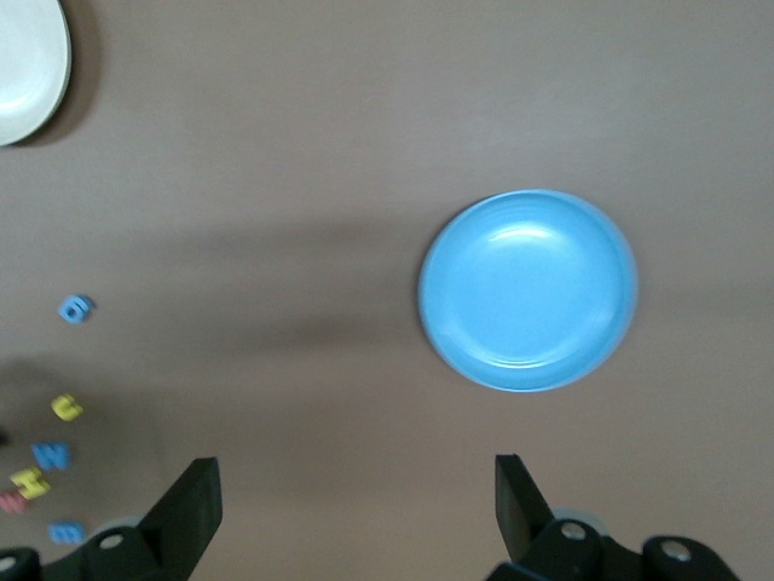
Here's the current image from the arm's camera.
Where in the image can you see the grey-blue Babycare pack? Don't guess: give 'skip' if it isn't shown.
skip
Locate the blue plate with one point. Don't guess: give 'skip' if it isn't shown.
x=529, y=291
